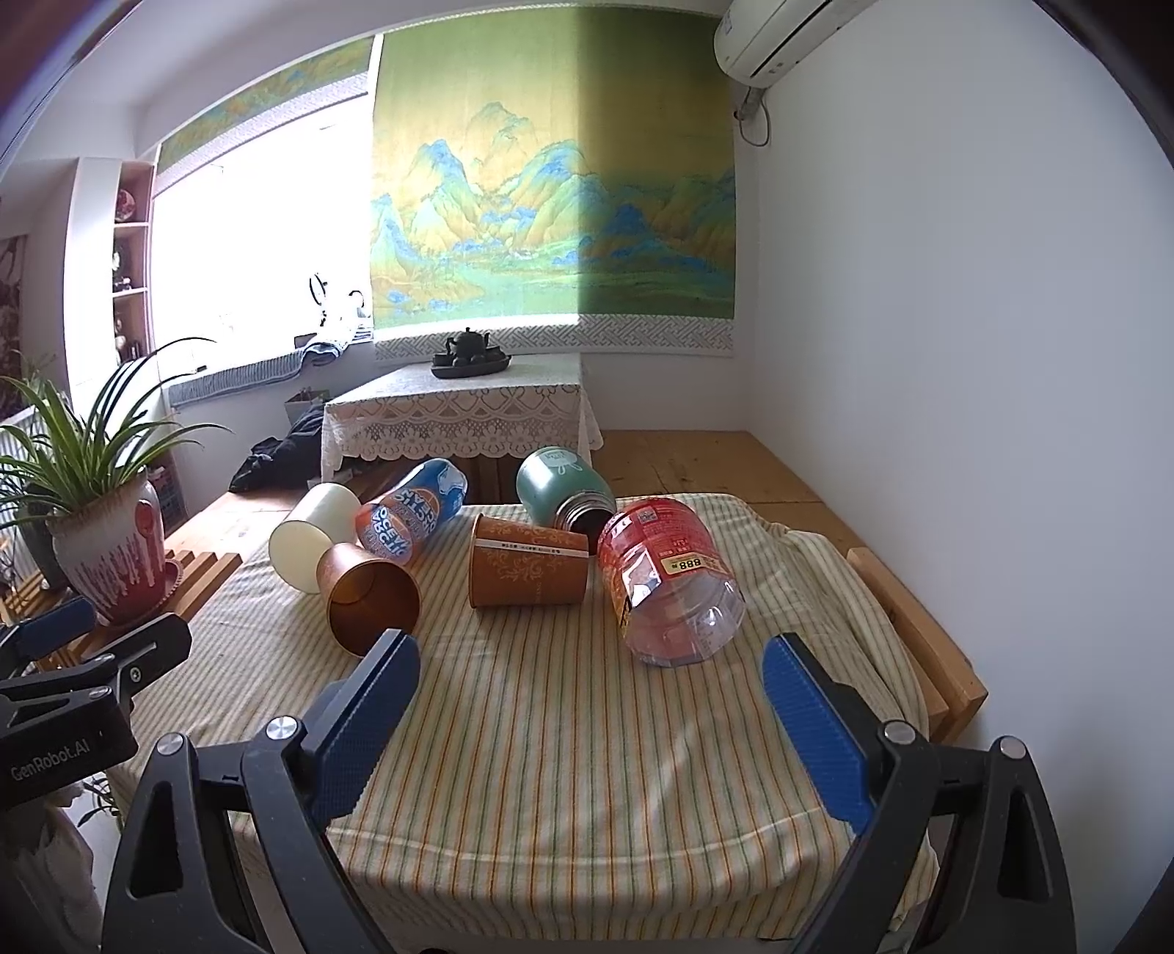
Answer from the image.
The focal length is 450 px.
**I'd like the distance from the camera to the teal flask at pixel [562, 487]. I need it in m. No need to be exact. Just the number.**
0.39

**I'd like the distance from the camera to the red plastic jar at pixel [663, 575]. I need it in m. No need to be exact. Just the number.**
0.26

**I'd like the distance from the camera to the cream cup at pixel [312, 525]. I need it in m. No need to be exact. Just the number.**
0.33

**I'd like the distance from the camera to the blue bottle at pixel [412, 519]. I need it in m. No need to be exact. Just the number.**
0.38

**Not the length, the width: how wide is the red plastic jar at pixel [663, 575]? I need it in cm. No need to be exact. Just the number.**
7

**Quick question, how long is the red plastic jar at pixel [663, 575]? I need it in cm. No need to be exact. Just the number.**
12

